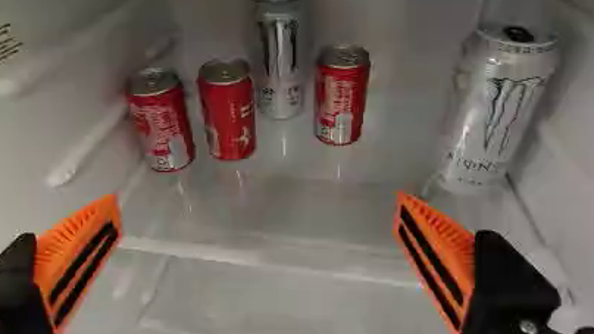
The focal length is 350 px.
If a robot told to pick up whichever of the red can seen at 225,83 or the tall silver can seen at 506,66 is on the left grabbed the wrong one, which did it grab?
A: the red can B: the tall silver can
B
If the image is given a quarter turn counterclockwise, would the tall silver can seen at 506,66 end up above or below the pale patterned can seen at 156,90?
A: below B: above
B
